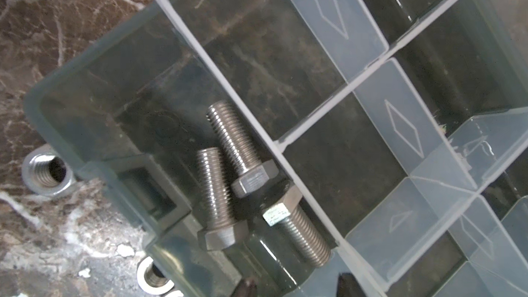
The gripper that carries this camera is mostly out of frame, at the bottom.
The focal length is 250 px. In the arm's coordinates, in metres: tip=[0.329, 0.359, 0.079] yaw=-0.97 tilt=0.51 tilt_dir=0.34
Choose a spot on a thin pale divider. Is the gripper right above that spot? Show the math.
Thin pale divider: pixel (282, 144)
Spot straight below the gripper: (280, 235)
Gap right in the image ≈ -0.005 m
Gap up in the image ≈ 0.052 m
Image right, in the arm's axes = (cos(yaw), sin(yaw)) = (cos(-0.97), sin(-0.97)) = (0.565, -0.825)
Image up, in the arm's axes = (-sin(yaw), cos(yaw)) = (0.825, 0.565)
Move = gap right × image right + gap up × image up = -0.005 × (0.565, -0.825) + 0.052 × (0.825, 0.565) = (0.040, 0.034) m
New position = tip + move = (0.329, 0.359) + (0.040, 0.034) = (0.369, 0.393) m
Length of the move = √(0.040² + 0.034²) = 0.052 m
Lined up (within 0.02 m)? 0.052 ≥ 0.02, so no
